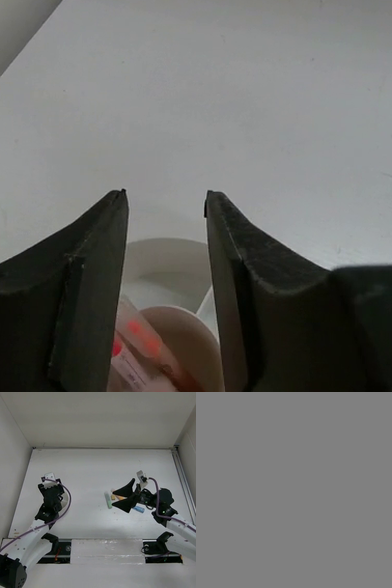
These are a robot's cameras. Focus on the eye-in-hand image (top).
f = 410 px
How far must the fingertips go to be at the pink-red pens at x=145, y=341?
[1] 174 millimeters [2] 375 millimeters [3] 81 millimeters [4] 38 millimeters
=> [3] 81 millimeters
